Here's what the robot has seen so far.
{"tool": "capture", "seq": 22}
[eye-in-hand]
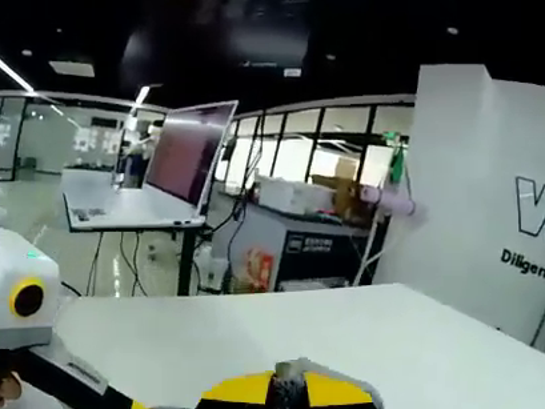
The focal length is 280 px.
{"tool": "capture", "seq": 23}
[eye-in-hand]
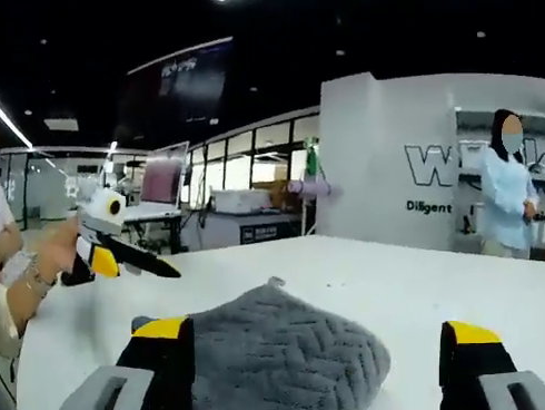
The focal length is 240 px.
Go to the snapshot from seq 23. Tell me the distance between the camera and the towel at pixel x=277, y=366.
about 0.14 metres
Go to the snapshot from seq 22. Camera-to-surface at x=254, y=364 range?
about 0.33 metres
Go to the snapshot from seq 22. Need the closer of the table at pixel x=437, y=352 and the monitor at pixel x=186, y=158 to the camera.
the table
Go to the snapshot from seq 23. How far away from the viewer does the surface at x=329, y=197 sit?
about 2.86 metres
